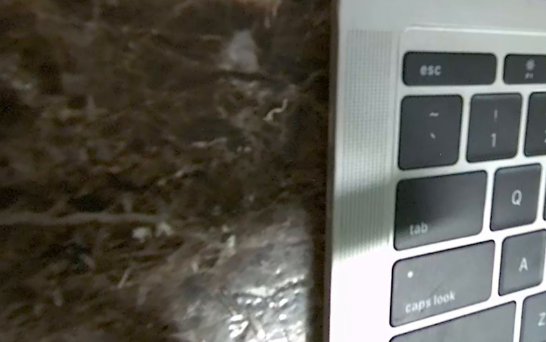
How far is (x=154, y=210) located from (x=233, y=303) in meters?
0.03

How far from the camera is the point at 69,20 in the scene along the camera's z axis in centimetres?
9.0

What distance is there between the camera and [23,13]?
0.09 metres

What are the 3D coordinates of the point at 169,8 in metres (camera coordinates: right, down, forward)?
(-0.018, -0.029, 0.092)

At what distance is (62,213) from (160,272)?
0.02 m

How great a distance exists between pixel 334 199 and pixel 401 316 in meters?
0.04

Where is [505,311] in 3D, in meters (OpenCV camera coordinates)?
(0.065, 0.038, 0.123)

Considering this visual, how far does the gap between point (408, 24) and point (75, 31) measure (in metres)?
0.06

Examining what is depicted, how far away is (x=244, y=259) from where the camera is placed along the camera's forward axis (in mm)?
109

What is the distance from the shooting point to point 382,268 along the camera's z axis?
4.39 inches

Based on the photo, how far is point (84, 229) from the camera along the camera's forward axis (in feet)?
0.33

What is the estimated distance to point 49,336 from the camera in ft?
0.34

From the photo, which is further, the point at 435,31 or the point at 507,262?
the point at 507,262

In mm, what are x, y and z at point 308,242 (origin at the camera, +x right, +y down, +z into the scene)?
(9, 15, 112)

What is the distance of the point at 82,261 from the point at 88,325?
0.01 meters

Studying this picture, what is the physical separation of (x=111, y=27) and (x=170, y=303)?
0.173ft

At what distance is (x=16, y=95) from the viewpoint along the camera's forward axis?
0.09 m

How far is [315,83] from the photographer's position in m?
0.10

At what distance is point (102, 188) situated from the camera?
0.10 m
